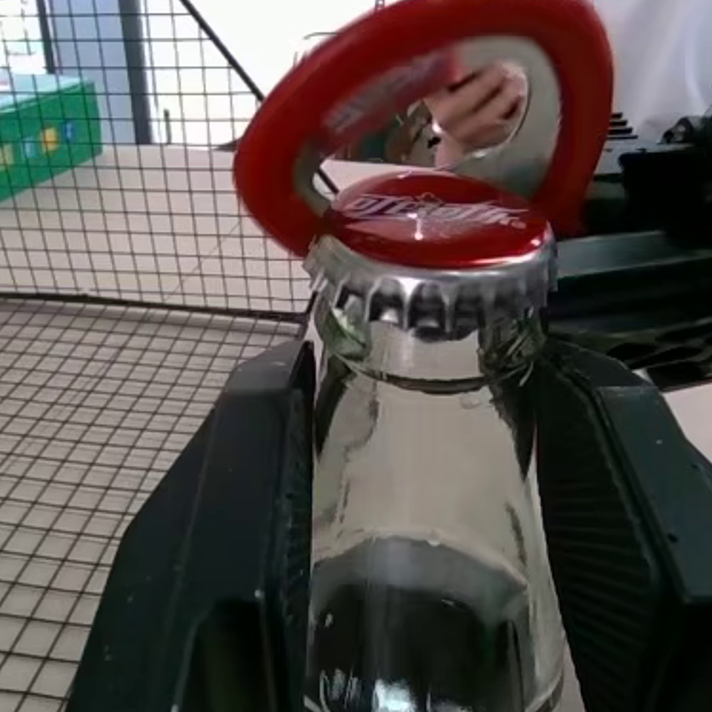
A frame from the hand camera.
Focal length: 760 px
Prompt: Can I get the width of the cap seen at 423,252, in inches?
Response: 1.0

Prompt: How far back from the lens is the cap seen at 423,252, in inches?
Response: 2.9

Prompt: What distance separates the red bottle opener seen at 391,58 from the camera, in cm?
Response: 6.8

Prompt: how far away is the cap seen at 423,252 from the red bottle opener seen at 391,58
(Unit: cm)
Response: 1.8

